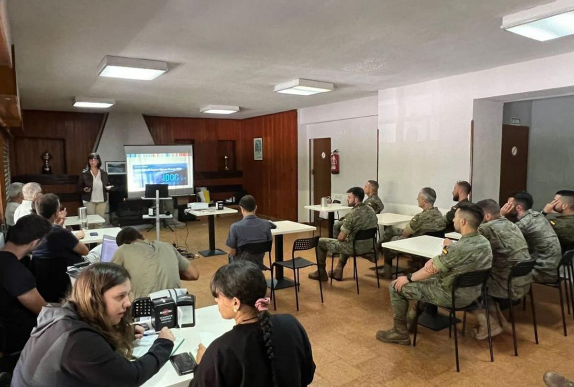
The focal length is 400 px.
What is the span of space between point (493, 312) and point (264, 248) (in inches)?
87.7

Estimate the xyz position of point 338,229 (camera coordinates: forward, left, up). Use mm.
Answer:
(5680, -743, -513)

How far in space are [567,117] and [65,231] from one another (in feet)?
24.1

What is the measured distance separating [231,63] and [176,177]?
504cm

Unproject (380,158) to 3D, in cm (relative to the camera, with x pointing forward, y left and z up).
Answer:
(677, -160, 60)

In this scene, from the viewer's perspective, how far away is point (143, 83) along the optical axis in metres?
5.82

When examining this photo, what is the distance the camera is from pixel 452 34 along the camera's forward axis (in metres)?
3.58

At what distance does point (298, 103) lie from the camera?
26.3ft

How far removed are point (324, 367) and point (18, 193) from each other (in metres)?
4.27

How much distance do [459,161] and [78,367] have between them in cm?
532

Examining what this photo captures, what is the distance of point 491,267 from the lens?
3271 millimetres

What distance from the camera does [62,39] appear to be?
11.7ft

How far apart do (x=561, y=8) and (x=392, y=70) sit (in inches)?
89.6

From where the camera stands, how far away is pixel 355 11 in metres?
2.97

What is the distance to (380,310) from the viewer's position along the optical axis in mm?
4172

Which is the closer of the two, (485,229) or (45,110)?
(485,229)

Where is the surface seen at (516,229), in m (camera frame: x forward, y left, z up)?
(3.51, -2.03, -0.32)

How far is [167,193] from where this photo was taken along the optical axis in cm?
668

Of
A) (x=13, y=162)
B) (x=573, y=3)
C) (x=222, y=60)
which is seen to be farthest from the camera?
(x=13, y=162)

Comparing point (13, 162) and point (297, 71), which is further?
point (13, 162)

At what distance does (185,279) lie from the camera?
2904 millimetres

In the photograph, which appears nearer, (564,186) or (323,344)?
(323,344)

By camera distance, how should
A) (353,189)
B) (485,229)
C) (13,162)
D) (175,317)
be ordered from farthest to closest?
(13,162), (353,189), (485,229), (175,317)
